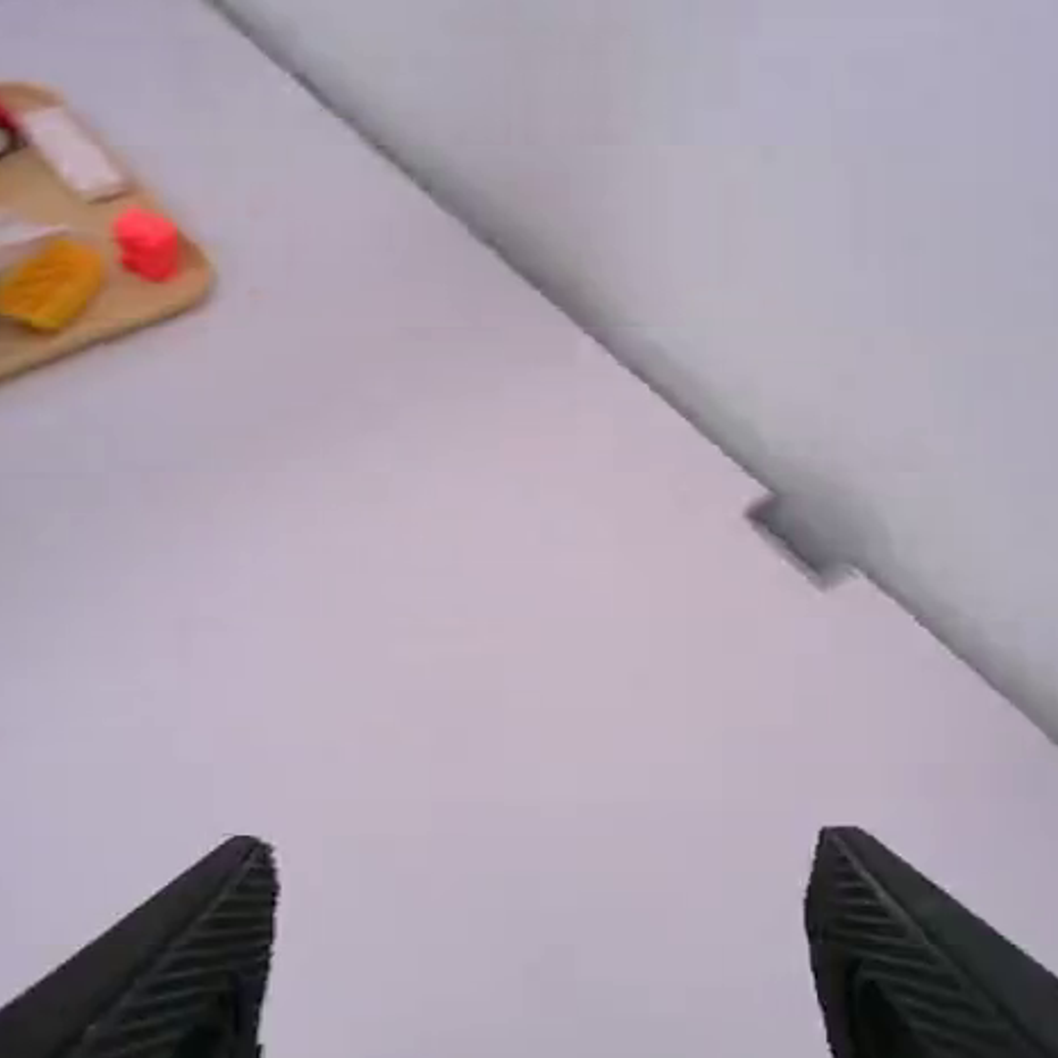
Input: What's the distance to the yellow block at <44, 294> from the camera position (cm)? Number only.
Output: 51.3
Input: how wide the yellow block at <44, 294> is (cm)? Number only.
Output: 4.4
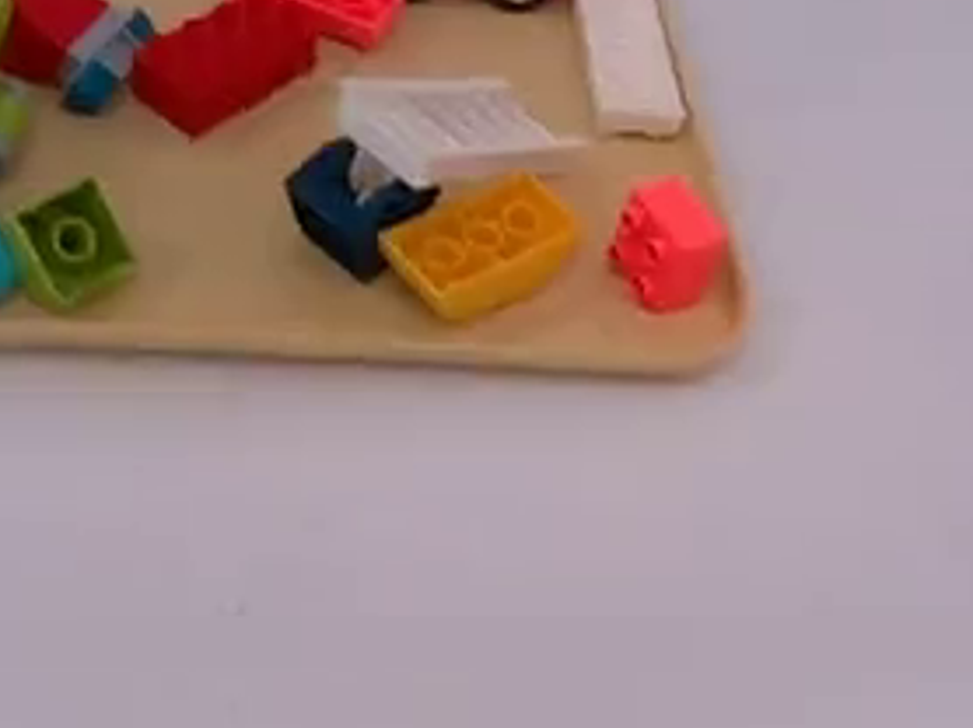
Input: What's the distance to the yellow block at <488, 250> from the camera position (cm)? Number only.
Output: 44.6
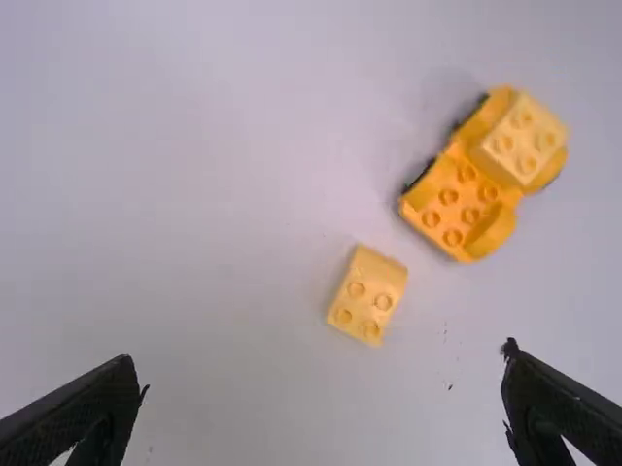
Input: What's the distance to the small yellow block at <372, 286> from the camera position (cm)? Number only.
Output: 20.5
